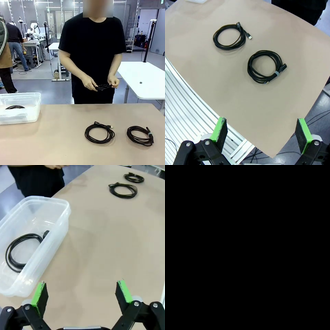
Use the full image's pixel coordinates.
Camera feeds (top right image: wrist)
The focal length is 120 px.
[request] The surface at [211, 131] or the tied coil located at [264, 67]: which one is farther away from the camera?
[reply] surface at [211, 131]
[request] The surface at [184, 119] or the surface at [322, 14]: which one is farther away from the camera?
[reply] surface at [322, 14]
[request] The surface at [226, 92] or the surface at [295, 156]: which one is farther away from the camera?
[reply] surface at [295, 156]
